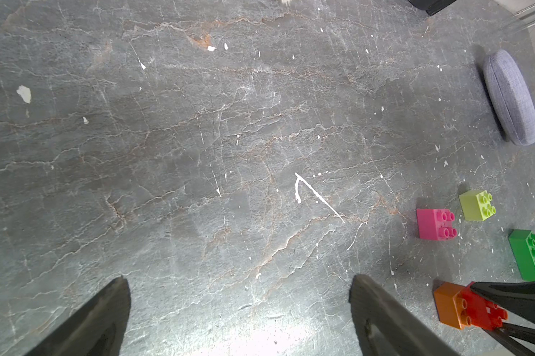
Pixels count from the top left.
the yellow-green at (477, 204) breadth: 0.037 m
